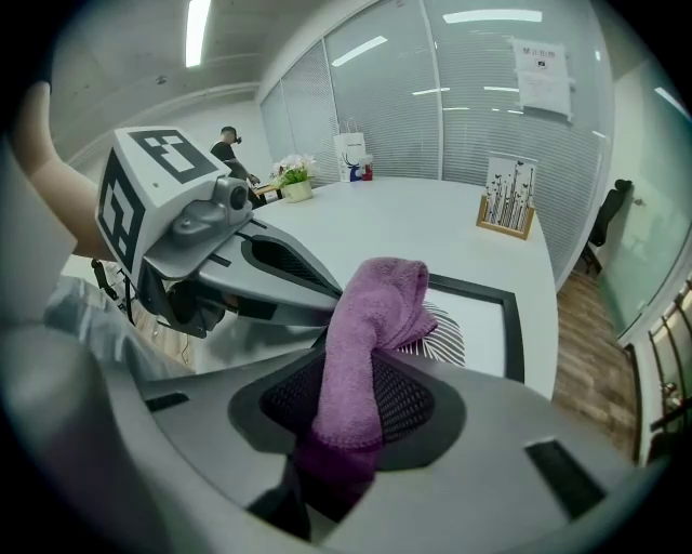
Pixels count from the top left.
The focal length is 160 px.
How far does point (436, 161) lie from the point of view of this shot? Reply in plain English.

The depth of point (436, 161) is 104.7 cm.

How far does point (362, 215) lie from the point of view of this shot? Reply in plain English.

The depth of point (362, 215) is 37.1 cm.

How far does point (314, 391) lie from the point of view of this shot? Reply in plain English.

The depth of point (314, 391) is 8.3 cm.

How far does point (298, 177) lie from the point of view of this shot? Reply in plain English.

The depth of point (298, 177) is 60.3 cm.

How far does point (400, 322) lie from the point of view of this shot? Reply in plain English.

The depth of point (400, 322) is 11.7 cm.

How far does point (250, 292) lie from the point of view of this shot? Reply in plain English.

The depth of point (250, 292) is 8.9 cm.

